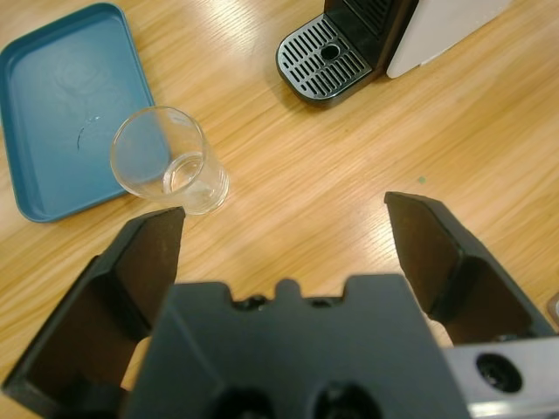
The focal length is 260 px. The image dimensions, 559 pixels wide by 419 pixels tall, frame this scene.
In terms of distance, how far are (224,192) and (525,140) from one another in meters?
0.320

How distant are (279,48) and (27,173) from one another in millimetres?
304

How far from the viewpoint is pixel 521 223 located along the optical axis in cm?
25.7

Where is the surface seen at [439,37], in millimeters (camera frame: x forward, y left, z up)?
(251, -152, 185)

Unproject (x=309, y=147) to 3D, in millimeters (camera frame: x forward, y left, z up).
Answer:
(276, -26, 84)

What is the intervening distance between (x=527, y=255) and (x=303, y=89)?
277 millimetres

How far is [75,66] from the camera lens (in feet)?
0.967

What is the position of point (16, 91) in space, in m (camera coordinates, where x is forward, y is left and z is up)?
(0.292, 0.319, 0.160)

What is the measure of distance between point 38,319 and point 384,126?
16.16 inches

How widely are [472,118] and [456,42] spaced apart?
90 millimetres

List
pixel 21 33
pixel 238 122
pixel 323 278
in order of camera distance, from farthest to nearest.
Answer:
pixel 21 33 → pixel 238 122 → pixel 323 278

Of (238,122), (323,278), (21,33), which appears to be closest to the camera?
(323,278)

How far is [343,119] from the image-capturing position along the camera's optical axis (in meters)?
0.279

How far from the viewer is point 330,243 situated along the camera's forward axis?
0.856ft

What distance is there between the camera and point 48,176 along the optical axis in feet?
0.911

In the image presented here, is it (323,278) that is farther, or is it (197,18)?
(197,18)

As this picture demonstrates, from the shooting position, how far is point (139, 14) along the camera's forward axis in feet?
1.000

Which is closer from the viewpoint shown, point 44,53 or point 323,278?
point 323,278

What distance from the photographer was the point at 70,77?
0.962 ft

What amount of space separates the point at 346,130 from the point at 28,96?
14.51 inches

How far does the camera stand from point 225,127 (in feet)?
0.925

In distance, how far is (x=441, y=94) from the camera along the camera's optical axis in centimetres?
27.9
